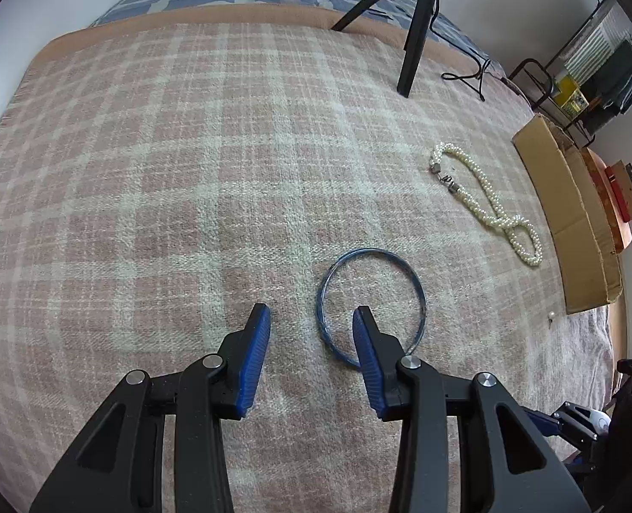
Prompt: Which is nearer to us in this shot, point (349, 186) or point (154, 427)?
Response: point (154, 427)

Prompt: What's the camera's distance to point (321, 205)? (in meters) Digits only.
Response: 0.153

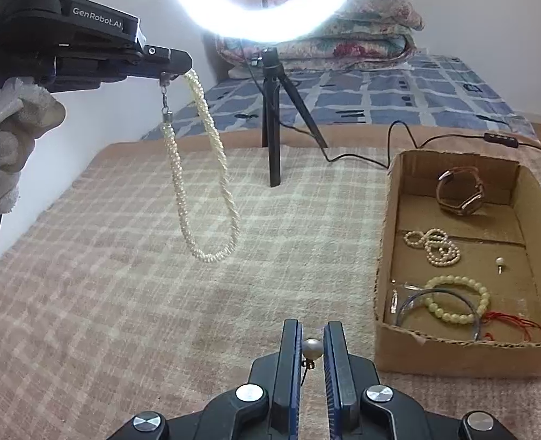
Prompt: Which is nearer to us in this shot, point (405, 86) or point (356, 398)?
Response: point (356, 398)

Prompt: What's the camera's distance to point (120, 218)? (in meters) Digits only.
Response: 0.486

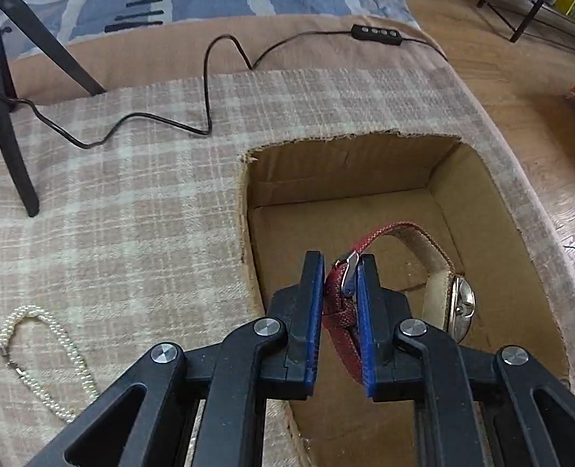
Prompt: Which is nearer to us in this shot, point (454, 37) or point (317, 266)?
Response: point (317, 266)

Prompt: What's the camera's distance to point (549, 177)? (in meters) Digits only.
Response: 0.776

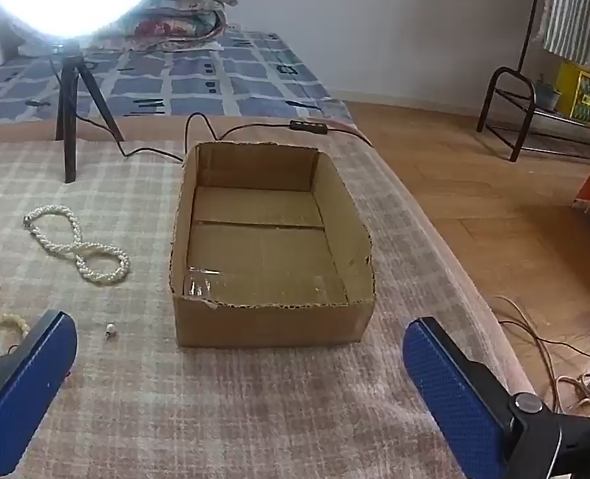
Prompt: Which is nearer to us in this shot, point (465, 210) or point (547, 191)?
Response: point (465, 210)

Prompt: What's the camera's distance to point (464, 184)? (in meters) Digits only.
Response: 1.388

